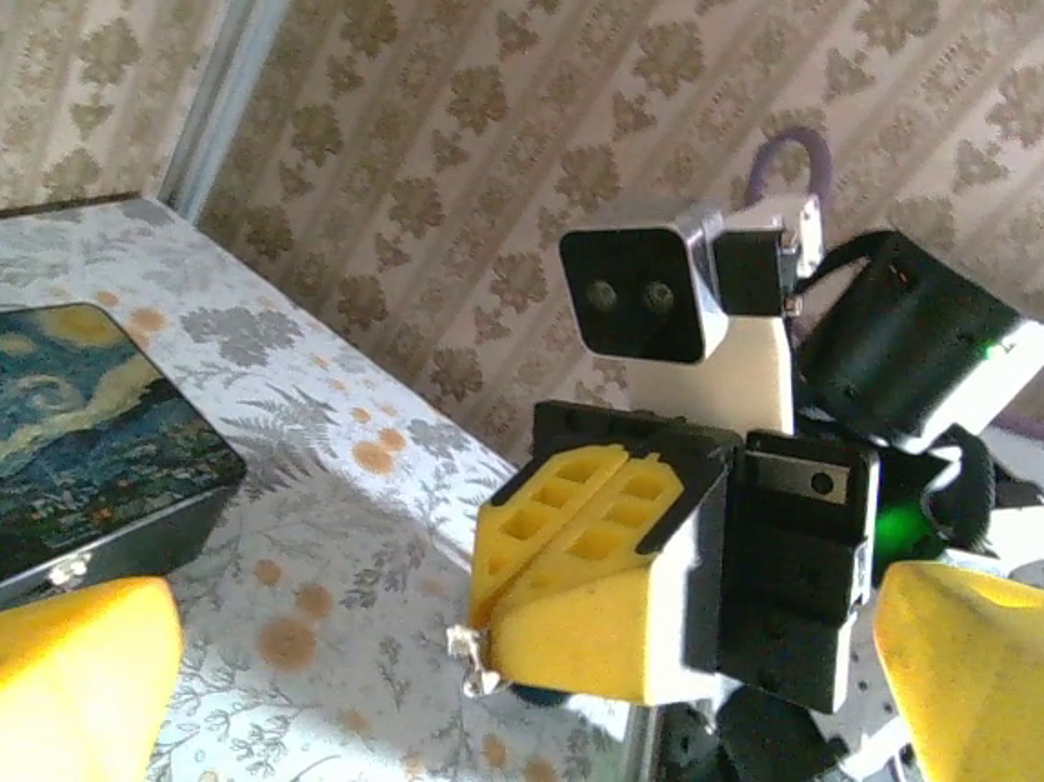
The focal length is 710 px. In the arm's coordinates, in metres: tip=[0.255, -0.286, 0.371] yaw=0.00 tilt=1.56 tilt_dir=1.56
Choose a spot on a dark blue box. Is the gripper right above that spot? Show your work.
Dark blue box: at (51, 437)
Going straight down, the gripper lands: below the picture
Error right in the picture ≈ -0.154 m
Error up in the picture ≈ 0.259 m
Picture right, in the arm's axes = (cos(yaw), sin(yaw)) = (cos(0.00), sin(0.00)) = (1.000, 0.000)
Picture up, in the arm's axes = (-sin(yaw), cos(yaw)) = (0.000, 1.000)
Move = error right · picture right + error up · picture up = -0.154 · (1.000, 0.000) + 0.259 · (0.000, 1.000) = (-0.154, 0.259) m
Target = tip + move = (0.255, -0.286) + (-0.154, 0.259) = (0.101, -0.027) m
Distance to move = √((-0.154)² + 0.259²) = 0.301 m
Lined up (within 0.02 m)? 0.301 ≥ 0.02, so no
